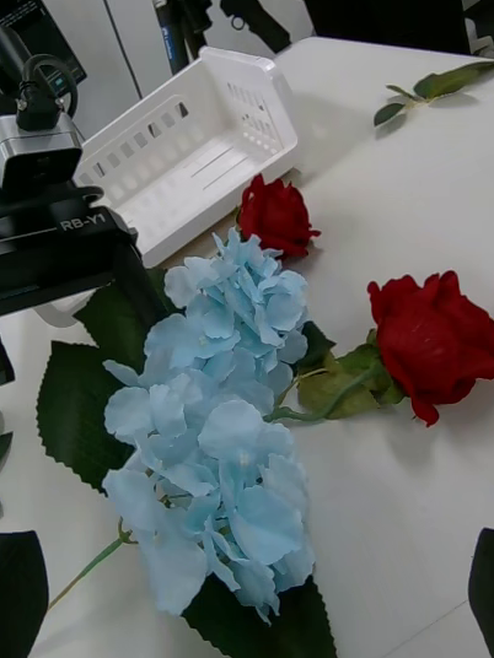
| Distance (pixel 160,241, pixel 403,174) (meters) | 0.26 |
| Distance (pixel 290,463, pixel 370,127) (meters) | 0.44 |
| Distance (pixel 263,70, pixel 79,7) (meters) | 1.74 |
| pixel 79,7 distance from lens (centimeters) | 179 |
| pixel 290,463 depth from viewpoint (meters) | 0.27 |
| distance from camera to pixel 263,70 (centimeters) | 50 |
